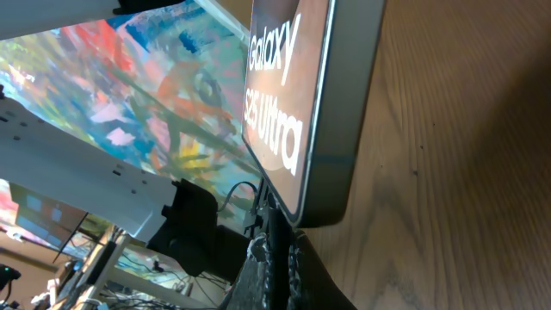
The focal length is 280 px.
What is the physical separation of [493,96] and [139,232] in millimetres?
391

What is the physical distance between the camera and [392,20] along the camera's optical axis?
1.708 feet

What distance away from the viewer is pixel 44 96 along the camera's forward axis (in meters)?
1.11

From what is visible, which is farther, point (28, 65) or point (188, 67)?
point (28, 65)

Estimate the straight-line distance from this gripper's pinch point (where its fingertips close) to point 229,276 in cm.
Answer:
29.2

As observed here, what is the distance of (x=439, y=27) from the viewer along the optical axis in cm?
39.9

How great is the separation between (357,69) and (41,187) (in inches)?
12.60

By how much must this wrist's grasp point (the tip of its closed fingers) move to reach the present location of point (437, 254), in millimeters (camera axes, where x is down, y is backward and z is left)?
(51, -140, -140)

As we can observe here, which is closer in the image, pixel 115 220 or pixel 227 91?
pixel 115 220

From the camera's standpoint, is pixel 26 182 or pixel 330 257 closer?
pixel 26 182

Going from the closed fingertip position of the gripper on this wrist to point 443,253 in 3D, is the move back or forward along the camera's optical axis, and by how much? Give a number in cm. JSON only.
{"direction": "forward", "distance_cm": 13.7}

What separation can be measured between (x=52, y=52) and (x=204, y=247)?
3.282ft

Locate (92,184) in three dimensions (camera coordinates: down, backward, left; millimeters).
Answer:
(32, -280, 182)

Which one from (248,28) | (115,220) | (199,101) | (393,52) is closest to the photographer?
(115,220)

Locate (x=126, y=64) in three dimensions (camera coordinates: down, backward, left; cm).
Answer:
(-29.1, -90.5, 47.5)

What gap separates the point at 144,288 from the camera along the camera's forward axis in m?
1.27

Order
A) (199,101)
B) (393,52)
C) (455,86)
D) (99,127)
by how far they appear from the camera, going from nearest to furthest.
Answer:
1. (455,86)
2. (393,52)
3. (199,101)
4. (99,127)

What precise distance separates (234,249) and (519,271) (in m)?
0.28

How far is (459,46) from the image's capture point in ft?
1.14

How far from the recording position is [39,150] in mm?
262

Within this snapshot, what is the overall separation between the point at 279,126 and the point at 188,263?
1.043ft

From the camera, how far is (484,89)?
0.944 ft

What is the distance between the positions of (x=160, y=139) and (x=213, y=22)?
60.5 cm

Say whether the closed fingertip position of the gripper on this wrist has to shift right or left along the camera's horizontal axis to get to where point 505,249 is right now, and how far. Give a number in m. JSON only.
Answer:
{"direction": "right", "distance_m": 0.170}

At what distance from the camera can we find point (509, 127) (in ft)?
0.81

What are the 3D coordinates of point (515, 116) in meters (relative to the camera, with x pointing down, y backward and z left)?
(-0.033, -0.247, -0.217)

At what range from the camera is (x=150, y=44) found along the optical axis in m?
0.84
